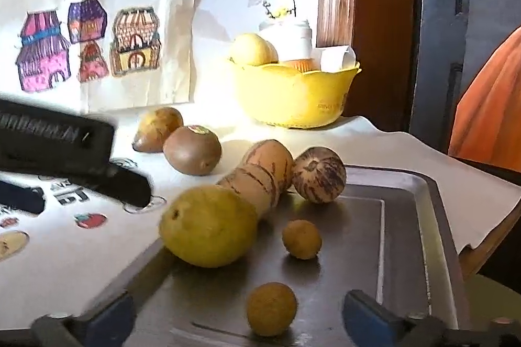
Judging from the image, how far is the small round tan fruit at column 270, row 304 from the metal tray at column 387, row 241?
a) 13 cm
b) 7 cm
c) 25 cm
a)
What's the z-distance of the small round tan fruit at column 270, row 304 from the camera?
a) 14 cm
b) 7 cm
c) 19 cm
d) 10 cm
c)
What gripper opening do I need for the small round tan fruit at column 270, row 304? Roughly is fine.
3 cm
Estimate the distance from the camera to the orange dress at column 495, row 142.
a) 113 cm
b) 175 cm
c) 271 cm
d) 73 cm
d)
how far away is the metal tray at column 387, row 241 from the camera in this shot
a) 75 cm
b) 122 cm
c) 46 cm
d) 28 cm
d)
